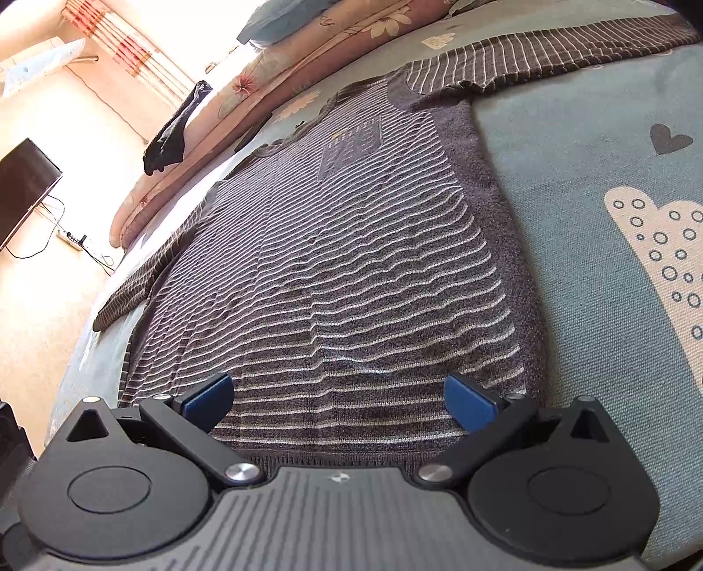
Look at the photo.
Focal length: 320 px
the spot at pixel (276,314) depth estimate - 251mm.
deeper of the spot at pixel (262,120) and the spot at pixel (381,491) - The spot at pixel (262,120).
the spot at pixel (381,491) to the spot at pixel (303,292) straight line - 205mm.
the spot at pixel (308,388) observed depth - 195mm.
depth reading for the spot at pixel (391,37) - 705mm.
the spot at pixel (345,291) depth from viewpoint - 224mm.
